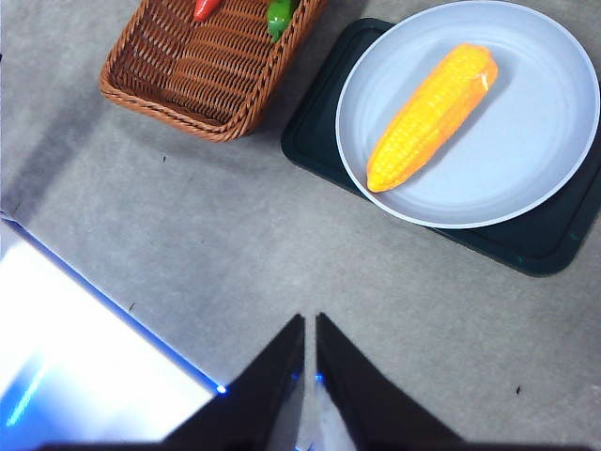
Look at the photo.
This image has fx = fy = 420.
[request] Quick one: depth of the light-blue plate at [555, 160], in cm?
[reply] 32.2 centimeters from the camera.
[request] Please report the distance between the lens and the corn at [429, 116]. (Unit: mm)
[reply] Looks like 327 millimeters.
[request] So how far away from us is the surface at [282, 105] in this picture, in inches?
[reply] Roughly 17.0 inches.
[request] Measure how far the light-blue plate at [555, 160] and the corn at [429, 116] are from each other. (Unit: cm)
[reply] approx 10.0 centimeters
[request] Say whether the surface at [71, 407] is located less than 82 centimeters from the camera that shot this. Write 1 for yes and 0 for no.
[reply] 1
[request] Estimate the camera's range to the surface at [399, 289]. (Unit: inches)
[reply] That's 13.6 inches.
